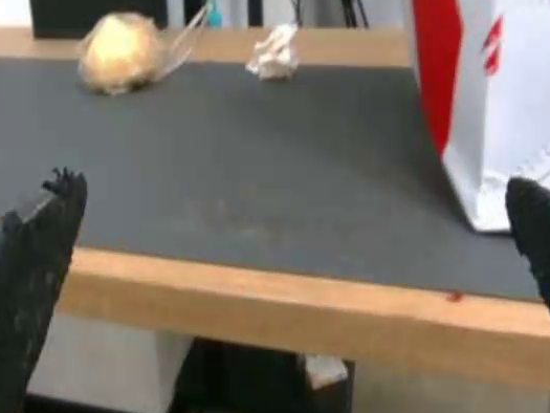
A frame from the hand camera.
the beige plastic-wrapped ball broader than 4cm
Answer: Yes
